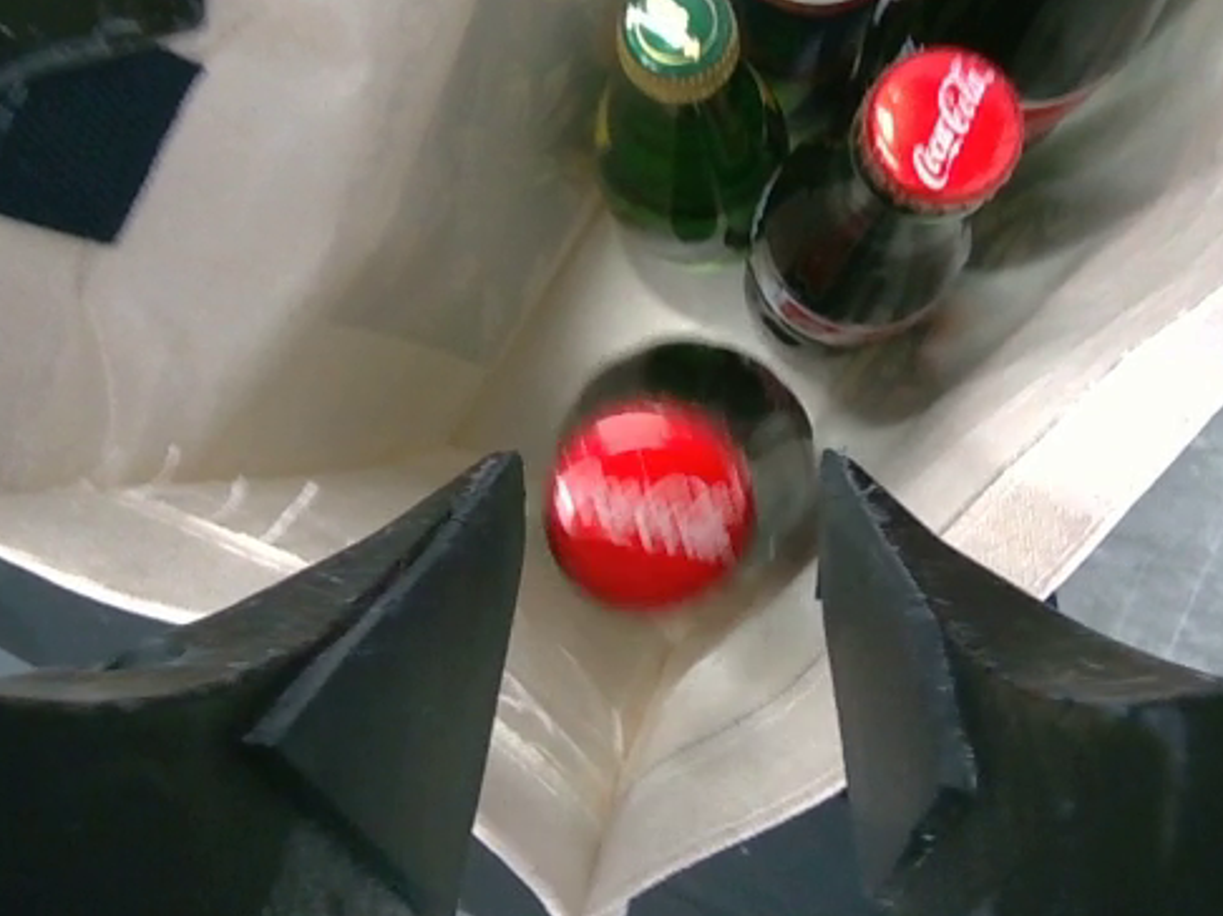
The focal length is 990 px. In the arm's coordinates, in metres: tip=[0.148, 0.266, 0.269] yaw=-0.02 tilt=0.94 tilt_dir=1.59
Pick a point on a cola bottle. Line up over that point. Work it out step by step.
Cola bottle: at (685, 464)
Going straight down, the gripper lands at: (665, 481)
Error right in the picture ≈ 0.005 m
Error up in the picture ≈ 0.004 m
Picture right, in the arm's axes = (cos(yaw), sin(yaw)) = (cos(-0.02), sin(-0.02)) = (1.000, -0.020)
Picture up, in the arm's axes = (-sin(yaw), cos(yaw)) = (0.020, 1.000)
Move = error right × picture right + error up × picture up = 0.005 × (1.000, -0.020) + 0.004 × (0.020, 1.000) = (0.005, 0.004) m
Goal = tip + move = (0.148, 0.266) + (0.005, 0.004) = (0.153, 0.270) m
Length of the move = √(0.005² + 0.004²) = 0.006 m
Already lined up (within 0.02 m)? 0.006 < 0.02, so yes
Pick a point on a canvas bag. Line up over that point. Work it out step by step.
Canvas bag: at (366, 283)
Going straight down, the gripper lands at: (665, 481)
Error right in the picture ≈ -0.089 m
Error up in the picture ≈ 0.045 m
Picture right, in the arm's axes = (cos(yaw), sin(yaw)) = (cos(-0.02), sin(-0.02)) = (1.000, -0.020)
Picture up, in the arm's axes = (-sin(yaw), cos(yaw)) = (0.020, 1.000)
Move = error right × picture right + error up × picture up = -0.089 × (1.000, -0.020) + 0.045 × (0.020, 1.000) = (-0.088, 0.047) m
Goal = tip + move = (0.148, 0.266) + (-0.088, 0.047) = (0.060, 0.313) m
Length of the move = √((-0.088)² + 0.047²) = 0.100 m
Already lined up (within 0.02 m)? 0.100 ≥ 0.02, so no
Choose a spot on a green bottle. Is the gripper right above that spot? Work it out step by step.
Green bottle: at (690, 124)
Going straight down, the gripper lands at: (665, 481)
Error right in the picture ≈ -0.006 m (measured parallel to the ground, though from here the point appears right of the landing spot)
Error up in the picture ≈ 0.090 m
Picture right, in the arm's axes = (cos(yaw), sin(yaw)) = (cos(-0.02), sin(-0.02)) = (1.000, -0.020)
Picture up, in the arm's axes = (-sin(yaw), cos(yaw)) = (0.020, 1.000)
Move = error right × picture right + error up × picture up = -0.006 × (1.000, -0.020) + 0.090 × (0.020, 1.000) = (-0.004, 0.090) m
Goal = tip + move = (0.148, 0.266) + (-0.004, 0.090) = (0.144, 0.356) m
Length of the move = √((-0.004)² + 0.090²) = 0.090 m
Lined up (within 0.02 m)? 0.090 ≥ 0.02, so no
